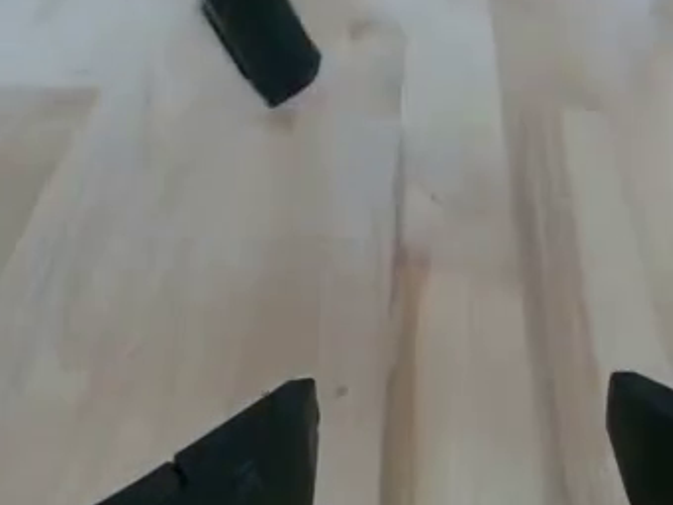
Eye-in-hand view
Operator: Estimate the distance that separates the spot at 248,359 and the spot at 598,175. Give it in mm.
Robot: 162 millimeters
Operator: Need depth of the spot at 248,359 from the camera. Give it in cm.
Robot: 20.8 centimeters
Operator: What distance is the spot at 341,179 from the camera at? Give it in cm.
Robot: 26.3 centimeters
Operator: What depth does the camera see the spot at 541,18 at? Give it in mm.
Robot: 342 millimeters
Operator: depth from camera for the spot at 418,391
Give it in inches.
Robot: 7.8 inches
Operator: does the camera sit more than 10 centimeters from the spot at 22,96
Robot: yes
